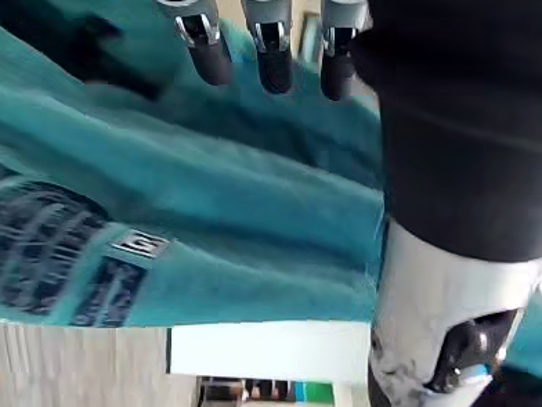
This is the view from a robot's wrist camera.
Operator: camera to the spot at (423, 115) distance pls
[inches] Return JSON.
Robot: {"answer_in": 2.6}
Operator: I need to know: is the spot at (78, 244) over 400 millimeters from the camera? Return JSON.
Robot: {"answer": false}
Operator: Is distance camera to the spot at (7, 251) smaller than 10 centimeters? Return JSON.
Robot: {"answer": false}
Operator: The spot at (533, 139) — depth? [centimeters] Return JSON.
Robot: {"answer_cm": 6.2}
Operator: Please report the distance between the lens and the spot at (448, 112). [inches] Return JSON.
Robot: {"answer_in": 2.3}
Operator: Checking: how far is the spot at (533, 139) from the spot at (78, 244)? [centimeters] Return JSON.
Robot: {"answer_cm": 14.9}
